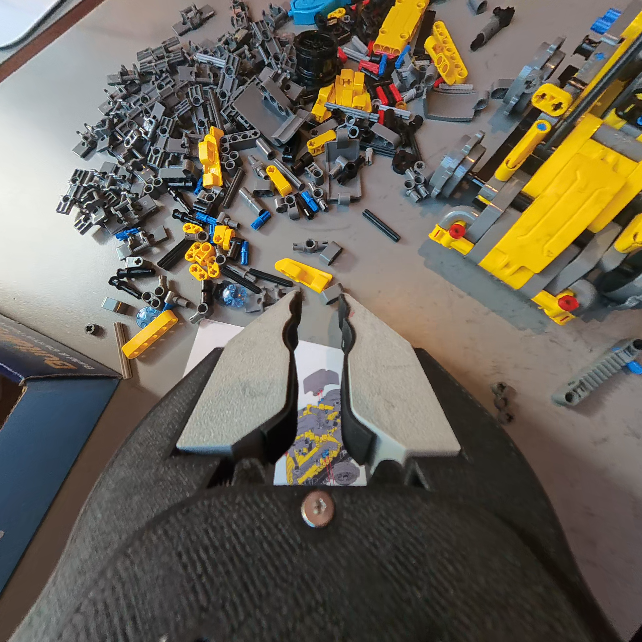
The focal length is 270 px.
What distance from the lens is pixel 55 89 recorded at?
0.235m

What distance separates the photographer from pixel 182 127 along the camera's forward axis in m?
0.207

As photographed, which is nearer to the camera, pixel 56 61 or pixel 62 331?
pixel 62 331

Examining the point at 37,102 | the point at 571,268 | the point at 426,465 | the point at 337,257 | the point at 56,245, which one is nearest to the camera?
the point at 426,465

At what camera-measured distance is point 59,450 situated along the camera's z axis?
154mm

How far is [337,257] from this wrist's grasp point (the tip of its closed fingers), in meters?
0.042

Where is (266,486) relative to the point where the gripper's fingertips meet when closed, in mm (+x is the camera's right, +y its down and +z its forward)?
(-10, 48, -99)

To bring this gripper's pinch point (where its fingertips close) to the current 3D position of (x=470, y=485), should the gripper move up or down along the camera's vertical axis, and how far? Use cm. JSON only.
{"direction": "down", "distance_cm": 5.0}

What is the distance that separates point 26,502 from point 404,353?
0.705ft

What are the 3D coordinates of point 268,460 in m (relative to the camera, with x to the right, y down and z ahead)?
(-0.014, 0.038, 0.073)

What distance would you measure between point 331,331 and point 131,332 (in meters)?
0.137

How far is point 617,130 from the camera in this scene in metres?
0.123

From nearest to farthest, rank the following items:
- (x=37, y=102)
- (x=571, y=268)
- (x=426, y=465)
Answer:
(x=426, y=465), (x=571, y=268), (x=37, y=102)

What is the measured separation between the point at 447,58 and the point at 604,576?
321 millimetres

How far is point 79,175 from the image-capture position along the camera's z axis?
0.204 meters

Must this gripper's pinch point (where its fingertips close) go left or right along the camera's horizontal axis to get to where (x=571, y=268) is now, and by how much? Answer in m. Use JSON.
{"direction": "right", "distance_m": 0.123}

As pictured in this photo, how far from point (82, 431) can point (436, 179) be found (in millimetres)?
262

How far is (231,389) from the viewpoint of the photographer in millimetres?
79

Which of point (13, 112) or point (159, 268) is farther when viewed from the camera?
point (13, 112)

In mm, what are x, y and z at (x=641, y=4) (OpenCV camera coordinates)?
(161, -159, 135)

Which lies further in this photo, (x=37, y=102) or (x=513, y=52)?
(x=37, y=102)

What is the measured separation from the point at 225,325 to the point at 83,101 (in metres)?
0.242

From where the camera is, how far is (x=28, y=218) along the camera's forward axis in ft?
0.691

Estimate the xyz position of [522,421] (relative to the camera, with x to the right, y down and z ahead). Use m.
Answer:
(0.114, 0.057, 0.152)

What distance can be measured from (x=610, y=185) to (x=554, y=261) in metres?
0.037

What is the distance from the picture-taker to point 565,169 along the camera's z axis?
0.411 feet

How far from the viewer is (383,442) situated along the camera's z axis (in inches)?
2.59
